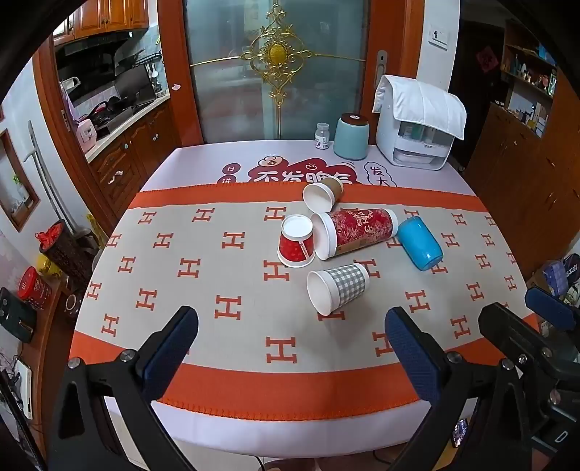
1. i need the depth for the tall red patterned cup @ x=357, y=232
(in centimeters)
The tall red patterned cup @ x=357, y=232 sits about 37.8 cm away.
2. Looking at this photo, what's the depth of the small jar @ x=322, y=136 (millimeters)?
Its depth is about 665 mm.
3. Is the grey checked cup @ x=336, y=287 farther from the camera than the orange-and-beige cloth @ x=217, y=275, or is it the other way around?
Probably the orange-and-beige cloth.
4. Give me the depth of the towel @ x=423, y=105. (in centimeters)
About 46.1 cm from the camera.
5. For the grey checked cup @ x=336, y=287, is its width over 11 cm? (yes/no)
No.
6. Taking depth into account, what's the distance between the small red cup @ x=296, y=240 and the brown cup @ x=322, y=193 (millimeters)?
They're about 155 mm apart.
